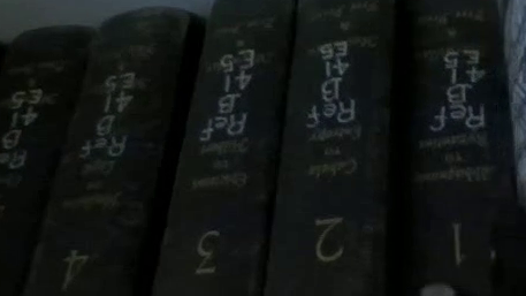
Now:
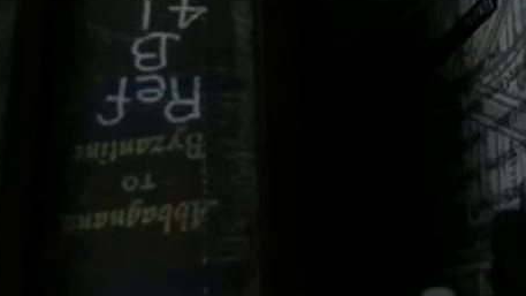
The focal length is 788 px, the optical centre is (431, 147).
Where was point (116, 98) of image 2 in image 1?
[440, 117]
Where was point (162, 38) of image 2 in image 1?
[463, 87]
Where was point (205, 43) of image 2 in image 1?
[485, 89]
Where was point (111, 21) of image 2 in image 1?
[434, 79]
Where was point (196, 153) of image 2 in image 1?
[482, 143]
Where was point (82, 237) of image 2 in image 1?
[426, 183]
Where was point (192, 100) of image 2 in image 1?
[480, 117]
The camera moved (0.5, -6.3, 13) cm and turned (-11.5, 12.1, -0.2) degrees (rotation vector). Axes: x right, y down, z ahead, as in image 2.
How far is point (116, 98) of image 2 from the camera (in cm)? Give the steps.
Same point in image 1: (440, 117)
Lens distortion: small
Without the rotation = (440, 117) rotated by (11.5, -12.1, 0.2) degrees = (269, -48)
Disparity in x = 269 - 116 = 153 px
Pixels from centre = 269 - 431 = -162 px
Depth = (focal length × move right - pixels from centre × move ahead) / disparity = (788 × 0.5 - (-162) × 13) / 153 = (394 - (-2106)) / 153 = 2500 / 153 = 16.3 cm
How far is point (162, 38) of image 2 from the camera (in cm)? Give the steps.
Same point in image 1: (463, 87)
Lens distortion: small
Without the rotation = (463, 87) rotated by (11.5, -12.1, 0.2) degrees = (293, -80)
Disparity in x = 293 - 162 = 131 px
Pixels from centre = 293 - 431 = -138 px
Depth = (focal length × move right - pixels from centre × move ahead) / disparity = (788 × 0.5 - (-138) × 13) / 131 = (394 - (-1794)) / 131 = 2188 / 131 = 16.7 cm
